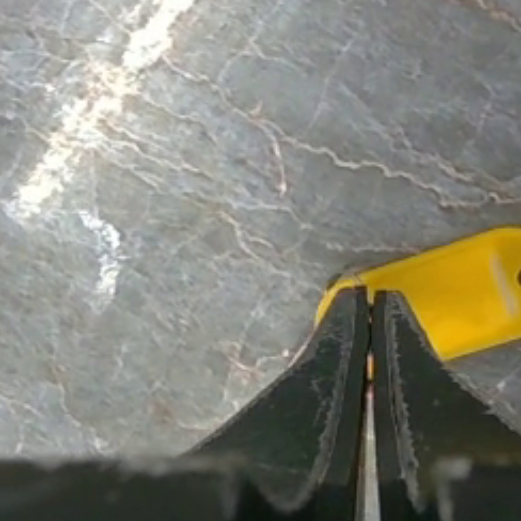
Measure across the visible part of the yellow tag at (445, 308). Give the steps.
Actual size: about 2.1 cm
Edge pixels: (427, 250), (461, 355)
Size in pixels = sqrt((461 - 427)^2 + (355 - 250)^2) = 110 px
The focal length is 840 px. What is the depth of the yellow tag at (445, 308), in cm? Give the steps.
Depth = focal length * actual size / size in pixels = 840 * 2.1 / 110 = 16.0 cm
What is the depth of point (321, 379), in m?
0.10
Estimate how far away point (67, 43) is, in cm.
15.7
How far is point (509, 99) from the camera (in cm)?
15.0
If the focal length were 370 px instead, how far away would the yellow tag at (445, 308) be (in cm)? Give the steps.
Depth = focal length * actual size / size in pixels = 370 * 2.1 / 110 = 7.1 cm
